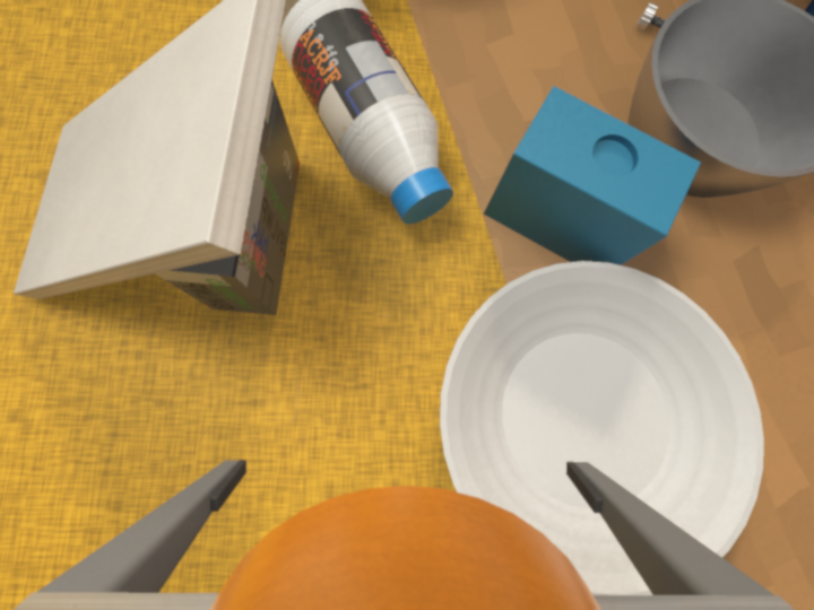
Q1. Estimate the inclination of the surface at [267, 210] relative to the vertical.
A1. 0°.

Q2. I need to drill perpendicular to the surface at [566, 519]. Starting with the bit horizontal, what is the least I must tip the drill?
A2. 63°.

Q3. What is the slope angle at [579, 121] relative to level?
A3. 0°.

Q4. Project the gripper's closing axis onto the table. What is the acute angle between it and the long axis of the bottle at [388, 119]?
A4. 61°.

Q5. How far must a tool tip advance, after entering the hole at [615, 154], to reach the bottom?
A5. 4 mm.

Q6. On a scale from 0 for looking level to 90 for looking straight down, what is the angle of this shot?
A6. 76°.

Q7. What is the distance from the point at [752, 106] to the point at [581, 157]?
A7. 169 mm.

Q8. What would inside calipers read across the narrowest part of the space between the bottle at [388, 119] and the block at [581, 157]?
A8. 21 mm.

